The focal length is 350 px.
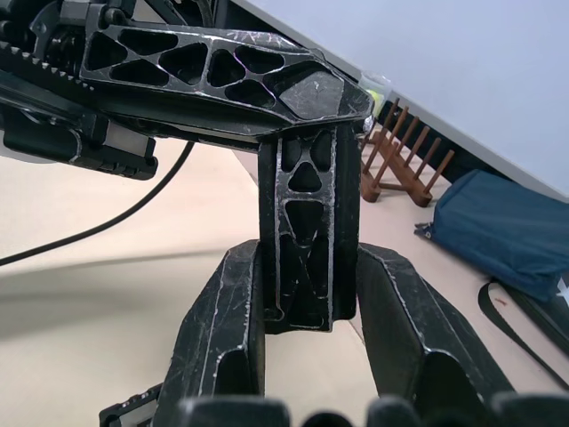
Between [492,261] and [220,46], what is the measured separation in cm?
48.4

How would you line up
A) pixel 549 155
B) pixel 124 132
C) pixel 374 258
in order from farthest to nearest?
pixel 549 155
pixel 124 132
pixel 374 258

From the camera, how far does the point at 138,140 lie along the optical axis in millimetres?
128

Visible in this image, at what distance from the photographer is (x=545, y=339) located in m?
0.408

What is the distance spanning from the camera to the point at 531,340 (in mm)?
400

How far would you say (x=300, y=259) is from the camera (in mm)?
92

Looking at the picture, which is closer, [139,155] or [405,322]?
[405,322]

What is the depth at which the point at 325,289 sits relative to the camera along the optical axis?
9.2 cm

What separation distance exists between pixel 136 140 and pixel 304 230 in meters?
0.077

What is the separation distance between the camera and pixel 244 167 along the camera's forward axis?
1.618ft

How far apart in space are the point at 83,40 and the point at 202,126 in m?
0.045

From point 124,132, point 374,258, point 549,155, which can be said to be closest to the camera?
point 374,258

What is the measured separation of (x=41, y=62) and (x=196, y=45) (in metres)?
0.040

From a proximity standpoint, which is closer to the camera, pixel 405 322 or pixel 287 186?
pixel 405 322

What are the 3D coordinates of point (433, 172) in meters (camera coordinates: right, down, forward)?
(0.274, -0.077, 0.661)

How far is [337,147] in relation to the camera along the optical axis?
0.294ft

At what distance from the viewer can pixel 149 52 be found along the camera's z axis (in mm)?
93

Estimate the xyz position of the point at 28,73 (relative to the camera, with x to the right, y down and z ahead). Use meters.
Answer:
(-0.065, -0.035, 0.085)

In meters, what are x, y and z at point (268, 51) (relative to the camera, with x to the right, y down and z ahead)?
(-0.005, -0.040, 0.086)

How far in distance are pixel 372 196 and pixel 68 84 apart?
1.594 ft

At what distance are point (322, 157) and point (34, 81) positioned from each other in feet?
0.250

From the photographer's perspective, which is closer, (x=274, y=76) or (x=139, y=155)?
(x=274, y=76)

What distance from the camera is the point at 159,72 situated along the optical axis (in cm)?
9.2
